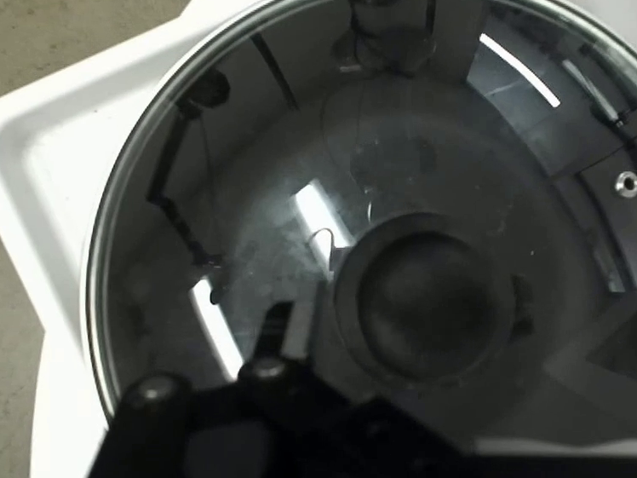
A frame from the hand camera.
Which is closer to the camera if you compare the spot at <18, 223> and the spot at <169, 438>?
spot at <169, 438>
Could you check which is nearer to the camera, the spot at <329, 440> or the spot at <72, 344>?
spot at <329, 440>
Find the distance between the spot at <79, 457> and the camera. Report lengths in centimetres. Leave out the unit.
35.2
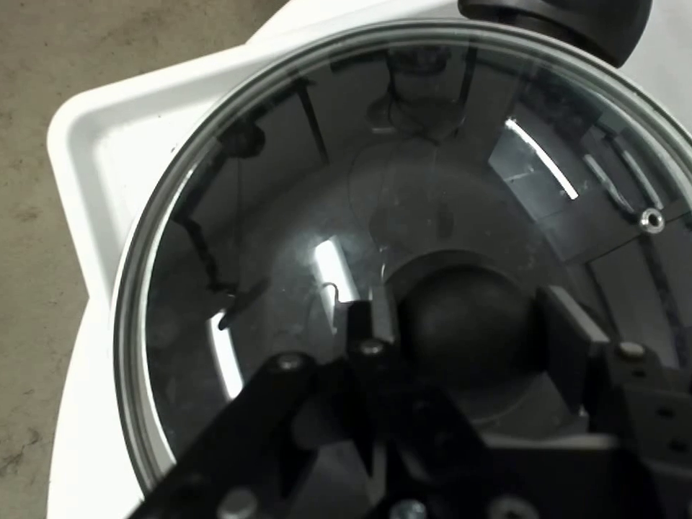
Which is closer to the camera if you compare the dark round knob near <463, 317> and the spot at <341, 142>?
dark round knob near <463, 317>
Could you check which is nearer to the camera, the spot at <601, 76> or the spot at <353, 444>?
spot at <353, 444>
Find the distance between the spot at <83, 307> and the camera. Report lengths in centimetres. Leave out the unit.
105.0
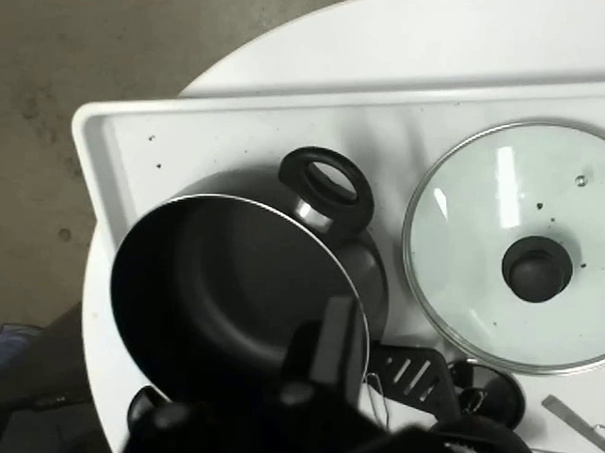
Which is closer to the camera if you compare the lid near <543, 254> and the pot near <237, 282>?
lid
Could you check which is nearer to the camera, the spot at <61, 323> or the spot at <354, 223>?
spot at <354, 223>
Find the distance between the spot at <9, 103> and the camera. Report lengths in centimetres. Leave out the unit.
162.4
